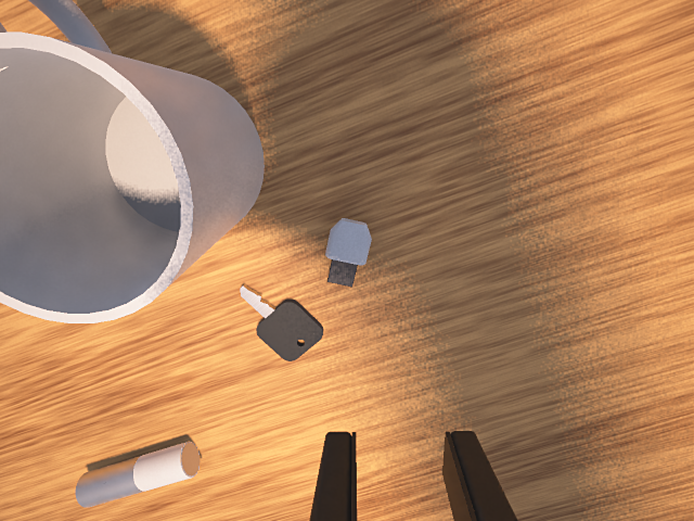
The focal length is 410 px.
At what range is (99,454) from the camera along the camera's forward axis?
0.23 meters

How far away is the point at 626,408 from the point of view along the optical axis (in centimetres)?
21.7

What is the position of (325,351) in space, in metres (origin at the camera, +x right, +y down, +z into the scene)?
(-0.011, 0.046, 0.207)

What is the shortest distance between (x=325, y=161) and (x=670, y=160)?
148 mm

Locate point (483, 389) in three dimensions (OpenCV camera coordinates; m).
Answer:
(0.072, 0.068, 0.214)

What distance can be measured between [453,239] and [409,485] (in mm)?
150

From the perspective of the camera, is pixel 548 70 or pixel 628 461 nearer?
pixel 548 70

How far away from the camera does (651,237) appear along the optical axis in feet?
0.61

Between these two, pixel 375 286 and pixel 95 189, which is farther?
pixel 375 286

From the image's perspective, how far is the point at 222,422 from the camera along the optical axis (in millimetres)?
223

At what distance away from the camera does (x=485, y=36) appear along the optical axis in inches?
6.27

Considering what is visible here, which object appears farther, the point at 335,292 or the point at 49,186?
the point at 335,292

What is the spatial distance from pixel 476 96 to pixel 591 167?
0.06m

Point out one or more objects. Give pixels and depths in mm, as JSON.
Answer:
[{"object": "mug", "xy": [111, 173], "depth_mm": 175}, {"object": "plug", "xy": [347, 250], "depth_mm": 180}, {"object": "battery", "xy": [138, 474], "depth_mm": 215}, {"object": "key", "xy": [284, 325], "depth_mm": 199}]

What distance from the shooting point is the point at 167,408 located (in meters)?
0.22

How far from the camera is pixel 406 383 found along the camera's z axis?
213mm

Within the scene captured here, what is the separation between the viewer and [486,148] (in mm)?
173
